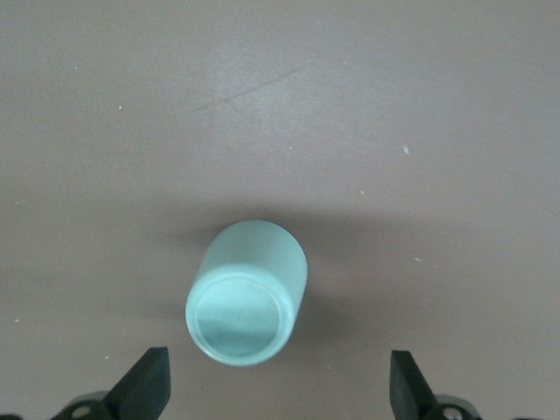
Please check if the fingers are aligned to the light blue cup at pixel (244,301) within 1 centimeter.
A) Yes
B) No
B
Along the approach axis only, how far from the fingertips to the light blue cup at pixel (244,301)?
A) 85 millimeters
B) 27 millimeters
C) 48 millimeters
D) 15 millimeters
B
